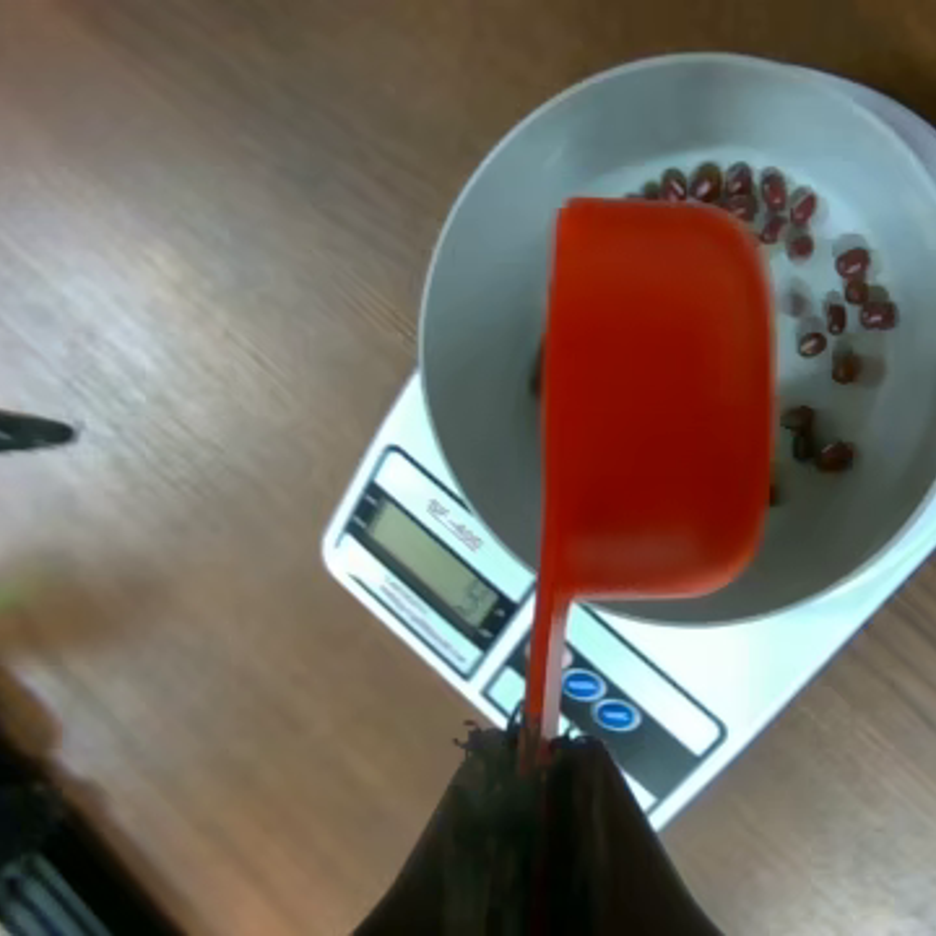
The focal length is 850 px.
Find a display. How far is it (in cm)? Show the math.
Location: (401, 536)
Opposite edges: (374, 512), (486, 613)
Span in the image = √((486 - 374)² + (613 - 512)²) = 151 px
Real span ≈ 5.2 cm
Depth = focal length × real span / span in the image = 850 × 5.2 / 151 = 29.3 cm
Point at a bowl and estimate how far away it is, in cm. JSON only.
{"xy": [674, 113], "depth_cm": 18.6}
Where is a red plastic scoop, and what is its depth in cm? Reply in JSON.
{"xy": [656, 339], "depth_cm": 8.8}
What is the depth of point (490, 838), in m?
0.068
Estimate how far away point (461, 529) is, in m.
0.278
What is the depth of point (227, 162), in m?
0.316
